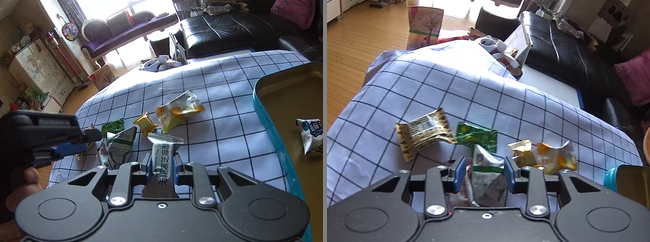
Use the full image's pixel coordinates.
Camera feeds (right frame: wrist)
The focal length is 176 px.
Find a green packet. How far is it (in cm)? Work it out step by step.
Position in the image: (477, 135)
Edge pixels: (455, 132), (497, 142)
Apparent span = √((497 − 455)² + (142 − 132)²) = 43 px
True span ≈ 5.7 cm
Distance = focal length × true span / apparent span = 176 × 5.7 / 43 = 23.3 cm
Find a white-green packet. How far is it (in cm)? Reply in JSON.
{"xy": [488, 169], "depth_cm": 19.1}
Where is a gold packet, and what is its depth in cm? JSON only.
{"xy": [521, 154], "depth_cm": 23.3}
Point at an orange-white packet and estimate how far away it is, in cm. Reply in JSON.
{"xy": [556, 156], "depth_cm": 24.1}
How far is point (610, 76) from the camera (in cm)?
119.3
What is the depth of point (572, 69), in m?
1.017
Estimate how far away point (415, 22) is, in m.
0.585
